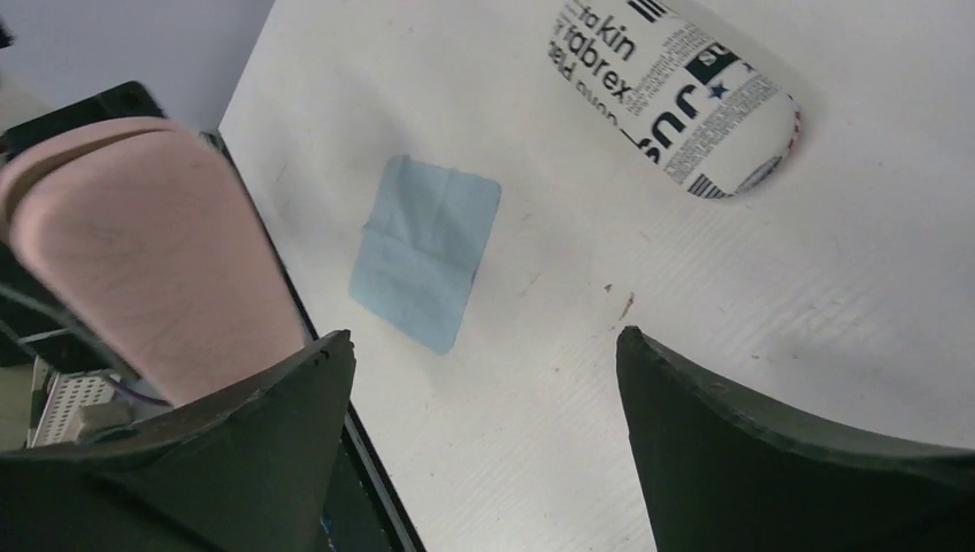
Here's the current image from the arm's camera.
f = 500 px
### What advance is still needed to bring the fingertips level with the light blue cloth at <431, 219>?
209 mm

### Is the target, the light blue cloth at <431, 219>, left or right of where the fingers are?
left

